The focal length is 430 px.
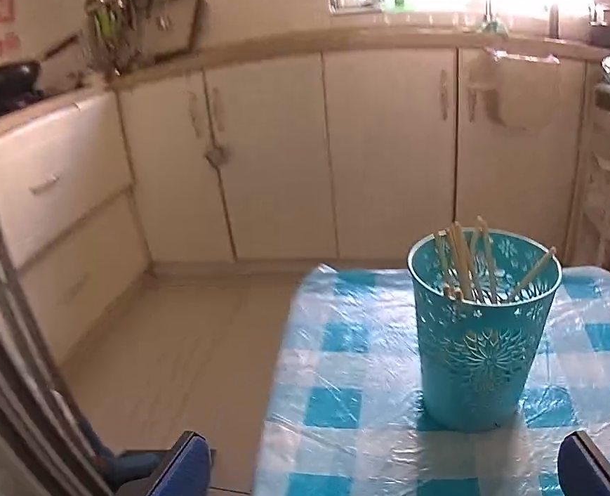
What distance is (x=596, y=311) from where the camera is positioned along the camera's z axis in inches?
18.93

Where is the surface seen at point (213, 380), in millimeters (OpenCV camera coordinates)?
(-254, 343, 1101)

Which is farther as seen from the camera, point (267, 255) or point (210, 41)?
point (210, 41)

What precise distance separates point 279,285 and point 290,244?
0.146 metres

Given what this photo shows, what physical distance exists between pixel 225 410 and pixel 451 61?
1083mm

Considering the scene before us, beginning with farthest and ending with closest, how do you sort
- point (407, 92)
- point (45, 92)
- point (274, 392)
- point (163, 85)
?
point (45, 92) → point (163, 85) → point (407, 92) → point (274, 392)

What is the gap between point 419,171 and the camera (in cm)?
122.2

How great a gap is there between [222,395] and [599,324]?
0.885m

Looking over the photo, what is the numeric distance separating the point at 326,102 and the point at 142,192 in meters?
0.723

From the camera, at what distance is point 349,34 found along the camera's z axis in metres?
1.097

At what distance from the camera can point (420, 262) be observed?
0.369 m

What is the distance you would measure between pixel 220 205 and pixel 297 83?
0.480m

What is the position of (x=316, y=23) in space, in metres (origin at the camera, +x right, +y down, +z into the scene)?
(0.009, -0.906, 1.578)

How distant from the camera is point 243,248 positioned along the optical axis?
4.919ft

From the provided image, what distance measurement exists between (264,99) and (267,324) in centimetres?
67.4

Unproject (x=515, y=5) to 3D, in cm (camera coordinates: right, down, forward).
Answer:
(76.0, -99.8, 136.4)

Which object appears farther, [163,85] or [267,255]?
[267,255]

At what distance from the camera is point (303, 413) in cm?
41.4

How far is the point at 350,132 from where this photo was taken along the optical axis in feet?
4.010

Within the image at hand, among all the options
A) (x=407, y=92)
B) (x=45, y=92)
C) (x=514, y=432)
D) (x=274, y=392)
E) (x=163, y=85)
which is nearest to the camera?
(x=514, y=432)

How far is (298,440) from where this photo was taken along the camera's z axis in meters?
0.383

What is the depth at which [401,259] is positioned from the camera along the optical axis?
54.40 inches
